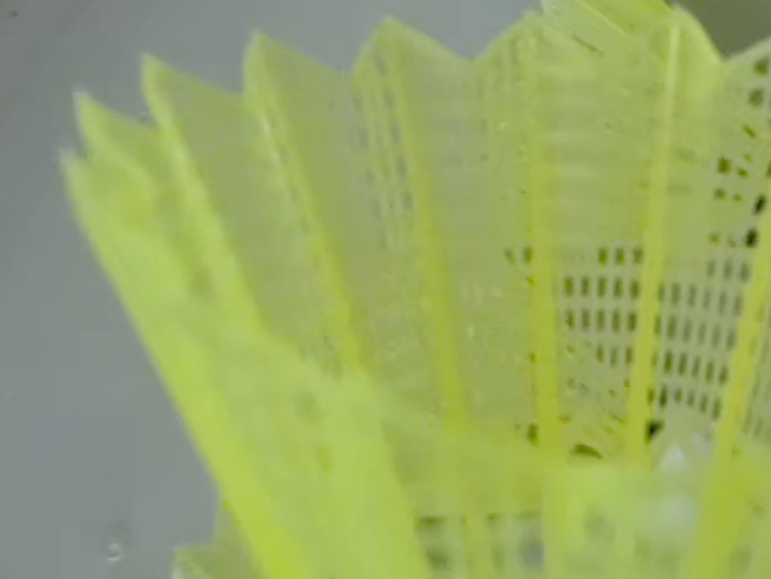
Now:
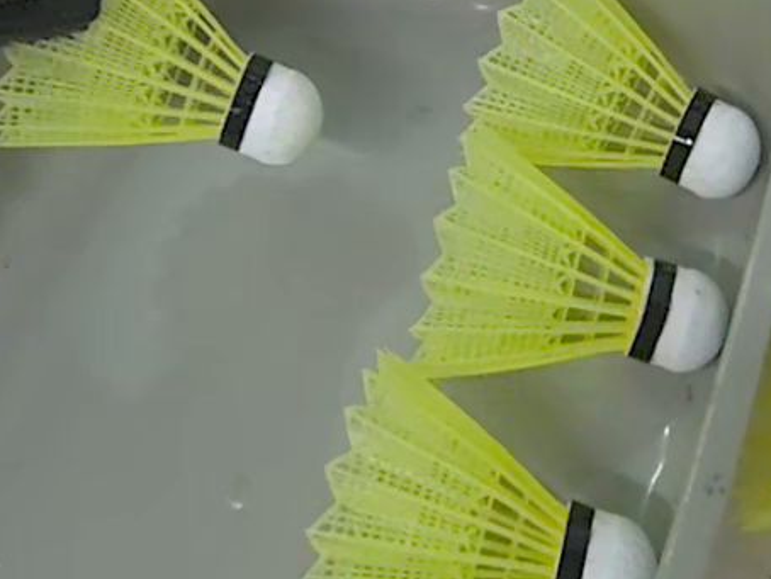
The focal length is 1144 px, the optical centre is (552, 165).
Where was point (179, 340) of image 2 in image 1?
out of view
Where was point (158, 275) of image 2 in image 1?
out of view
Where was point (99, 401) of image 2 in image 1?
out of view
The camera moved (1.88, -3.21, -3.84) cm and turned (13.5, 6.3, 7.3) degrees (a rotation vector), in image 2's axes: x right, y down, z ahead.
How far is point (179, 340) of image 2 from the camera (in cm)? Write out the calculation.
Match in image 1: out of view, so can't triangulate
Depth ≈ 33.5 cm
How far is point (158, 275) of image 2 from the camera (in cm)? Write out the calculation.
Match in image 1: out of view, so can't triangulate
Depth ≈ 34.7 cm
